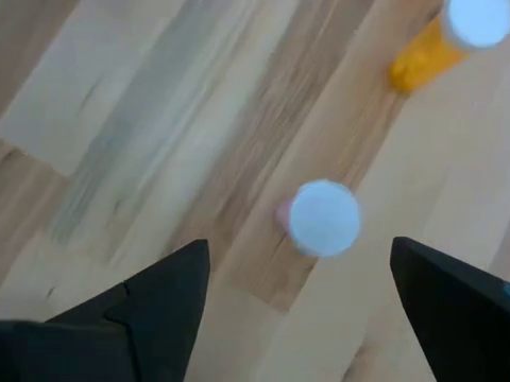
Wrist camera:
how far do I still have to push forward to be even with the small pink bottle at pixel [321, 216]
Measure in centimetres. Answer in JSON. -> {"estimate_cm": 1.9}
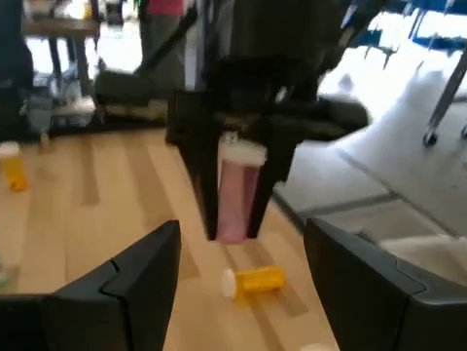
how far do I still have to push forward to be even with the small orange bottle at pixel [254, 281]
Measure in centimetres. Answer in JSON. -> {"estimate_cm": 16.8}
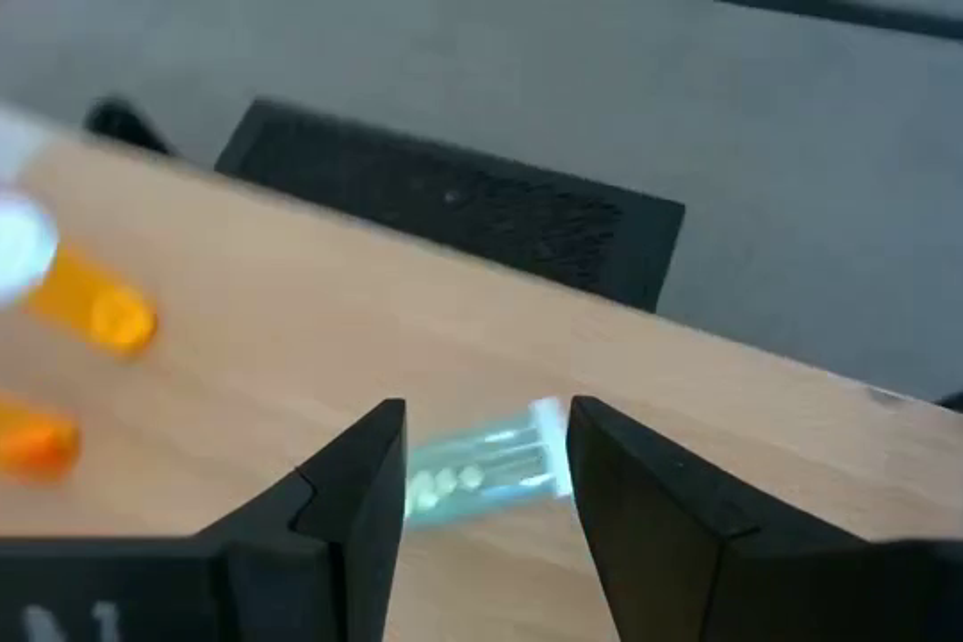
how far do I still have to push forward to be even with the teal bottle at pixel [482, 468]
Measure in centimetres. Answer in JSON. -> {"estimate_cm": 5.1}
